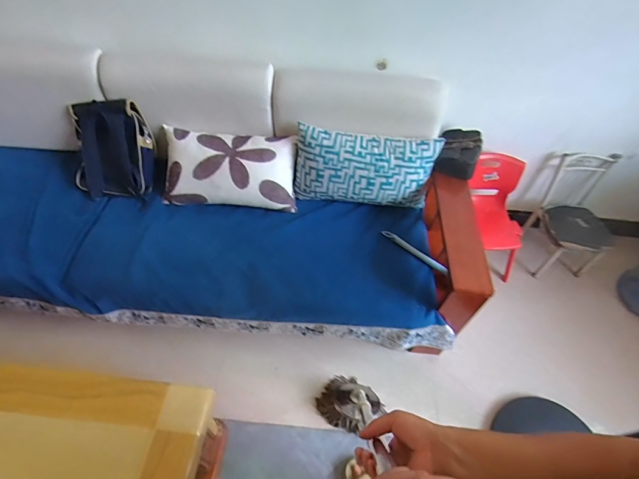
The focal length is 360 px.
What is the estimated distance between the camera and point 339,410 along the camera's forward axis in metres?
1.19

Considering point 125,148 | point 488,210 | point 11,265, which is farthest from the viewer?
point 488,210

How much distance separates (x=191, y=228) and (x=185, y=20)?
2.229 feet

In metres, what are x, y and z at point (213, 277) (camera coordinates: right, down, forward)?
(-0.333, 0.120, 1.124)

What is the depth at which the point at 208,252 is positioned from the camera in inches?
46.21

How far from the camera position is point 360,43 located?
115.8 centimetres

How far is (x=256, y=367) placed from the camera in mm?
1325

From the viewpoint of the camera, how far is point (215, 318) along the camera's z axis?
1.19 meters

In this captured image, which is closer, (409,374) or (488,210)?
(409,374)

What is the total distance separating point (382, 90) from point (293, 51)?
342mm

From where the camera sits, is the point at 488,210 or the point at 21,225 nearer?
the point at 21,225

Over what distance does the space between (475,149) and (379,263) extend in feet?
1.70

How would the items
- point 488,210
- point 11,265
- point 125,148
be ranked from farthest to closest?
point 488,210, point 125,148, point 11,265

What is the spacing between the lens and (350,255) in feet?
3.92

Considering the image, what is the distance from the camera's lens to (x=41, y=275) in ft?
3.65

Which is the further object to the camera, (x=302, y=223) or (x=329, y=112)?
(x=329, y=112)

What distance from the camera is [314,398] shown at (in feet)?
4.20

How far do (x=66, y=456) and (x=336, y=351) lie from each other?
839 mm

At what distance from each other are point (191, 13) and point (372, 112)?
2.254 feet

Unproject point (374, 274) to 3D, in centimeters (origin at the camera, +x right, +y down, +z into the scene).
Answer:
(18.1, 11.5, 117.1)

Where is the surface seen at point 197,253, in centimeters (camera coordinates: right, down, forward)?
(-39.9, 4.5, 116.8)

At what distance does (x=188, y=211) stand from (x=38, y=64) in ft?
2.44

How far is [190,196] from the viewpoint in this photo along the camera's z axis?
4.174 ft
